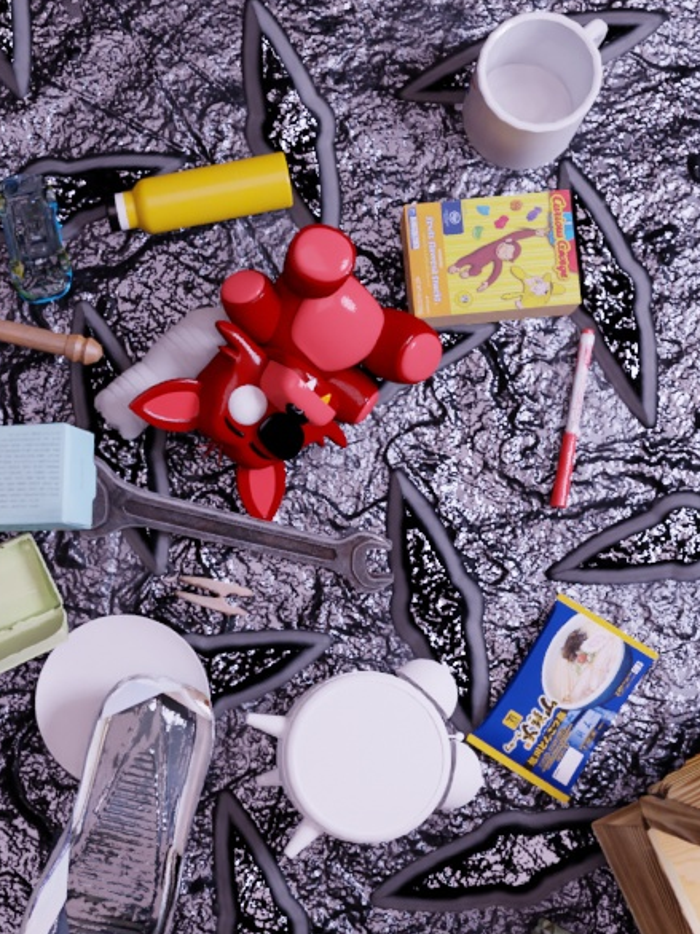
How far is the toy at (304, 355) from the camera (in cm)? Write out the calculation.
Edge pixels: (151, 426), (352, 242)
Physical span across the view ~ 20.5 cm
Apparent span = sqrt((352 - 151)**2 + (426 - 242)**2) = 273 px
Focal length ~ 1460 px
Depth = focal length * physical span / apparent span = 1460 * 20.5 / 273 = 109.6 cm
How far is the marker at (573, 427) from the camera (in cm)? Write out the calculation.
Edge pixels: (588, 328), (557, 508)
Physical span across the view ~ 14.3 cm
Apparent span = sqrt((588 - 557)**2 + (508 - 328)**2) = 183 px
Depth = focal length * physical span / apparent span = 1460 * 14.3 / 183 = 114.1 cm
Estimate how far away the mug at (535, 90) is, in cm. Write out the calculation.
Edge pixels: (535, 10), (535, 167)
Physical span across the view ~ 12.0 cm
Apparent span = 167 - 10 = 157 px
Depth = focal length * physical span / apparent span = 1460 * 12.0 / 157 = 111.6 cm
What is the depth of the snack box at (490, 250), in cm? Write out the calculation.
Edge pixels: (405, 267), (575, 251)
Physical span across the view ~ 13.3 cm
Apparent span = sqrt((575 - 405)**2 + (267 - 251)**2) = 171 px
Depth = focal length * physical span / apparent span = 1460 * 13.3 / 171 = 113.6 cm
